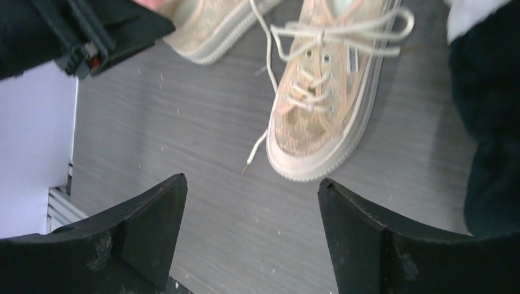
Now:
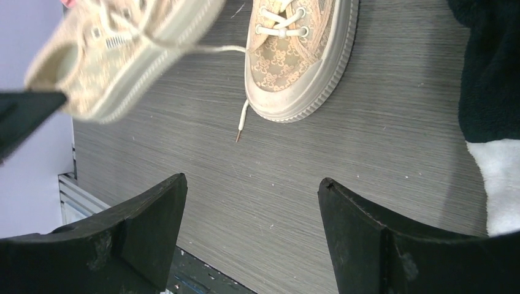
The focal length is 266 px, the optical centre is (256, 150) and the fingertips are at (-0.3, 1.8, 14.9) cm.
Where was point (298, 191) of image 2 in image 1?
[304, 242]
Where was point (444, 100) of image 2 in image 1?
[446, 181]
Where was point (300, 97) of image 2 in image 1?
[320, 164]
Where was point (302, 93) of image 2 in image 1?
[322, 160]
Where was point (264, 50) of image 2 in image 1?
[289, 116]
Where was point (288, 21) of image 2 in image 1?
[316, 97]
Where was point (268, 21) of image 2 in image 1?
[297, 92]
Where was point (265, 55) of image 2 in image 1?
[289, 120]
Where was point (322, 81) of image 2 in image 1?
[341, 152]
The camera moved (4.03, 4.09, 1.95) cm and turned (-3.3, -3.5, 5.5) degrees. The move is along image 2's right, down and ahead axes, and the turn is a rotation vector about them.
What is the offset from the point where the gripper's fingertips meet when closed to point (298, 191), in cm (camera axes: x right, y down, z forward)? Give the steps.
Same point in image 1: (304, 242)
Lens distortion: small
Without the rotation = (304, 242) rotated by (3.3, 3.5, -5.5) degrees = (328, 221)
Parallax in x = 328 - 298 = 30 px
Pixels from centre = 328 - 256 = 72 px
Depth = (focal length × move right - pixels from centre × move ahead) / parallax = (266 × 4.03 - 72 × 1.95) / 30 = (1071.98 - 140.4) / 30 = 931.58 / 30 = 31.1 cm
Right of the camera = (x - centre x) × depth / focal length = (298 - 256) × 31.1 / 266 = 4.9 cm
Down from the camera = (y - centre y) × depth / focal length = (191 - 150) × 31.1 / 266 = 4.8 cm
Offset = (right, down, depth) - fingertips = (4.9, 4.8, 31.1) - (-0.3, 1.8, 14.9) = (5.2, 3.0, 16.2) cm
Between the fingers? no
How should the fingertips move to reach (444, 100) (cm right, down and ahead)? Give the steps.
Same point in image 1: (446, 181)
Lens distortion: small
Without the rotation = (446, 181) rotated by (3.3, 3.5, -5.5) degrees = (472, 147)
Parallax in y = 147 - 100 = 47 px
Pixels from centre = 147 - 150 = -3 px
Depth = (focal length × move down - pixels from centre × move ahead) / parallax = (266 × 4.09 - (-3) × 1.95) / 47 = (1087.94 - (-5.85)) / 47 = 1093.79 / 47 = 23.3 cm
Right of the camera ≈ 16.6 cm
Down from the camera ≈ -4.4 cm
Offset = (right, down, depth) - fingertips = (16.6, -4.4, 23.3) - (-0.3, 1.8, 14.9) = (16.9, -6.2, 8.4) cm
Between the fingers? no
